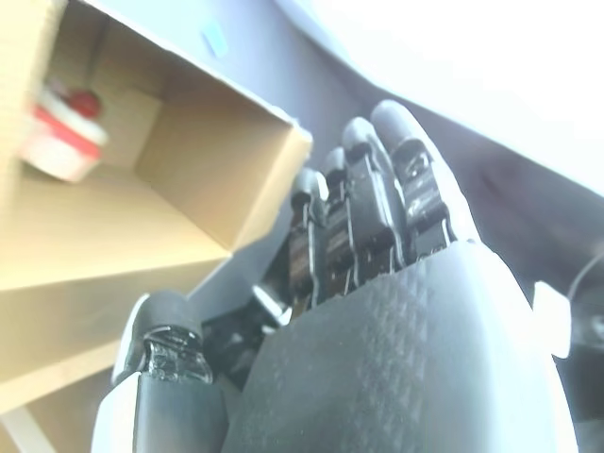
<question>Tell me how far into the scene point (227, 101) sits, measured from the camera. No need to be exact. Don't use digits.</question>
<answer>Thirty centimetres</answer>
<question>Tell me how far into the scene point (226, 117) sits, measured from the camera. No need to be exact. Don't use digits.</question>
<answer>Thirty centimetres</answer>
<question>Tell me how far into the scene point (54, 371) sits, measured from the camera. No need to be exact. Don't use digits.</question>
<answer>Twenty-five centimetres</answer>
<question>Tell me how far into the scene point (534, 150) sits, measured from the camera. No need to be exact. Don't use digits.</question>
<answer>Thirty-three centimetres</answer>
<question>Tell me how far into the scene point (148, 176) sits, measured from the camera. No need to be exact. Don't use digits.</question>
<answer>Thirty-four centimetres</answer>
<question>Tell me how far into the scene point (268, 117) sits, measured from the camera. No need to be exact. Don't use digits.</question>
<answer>Twenty-eight centimetres</answer>
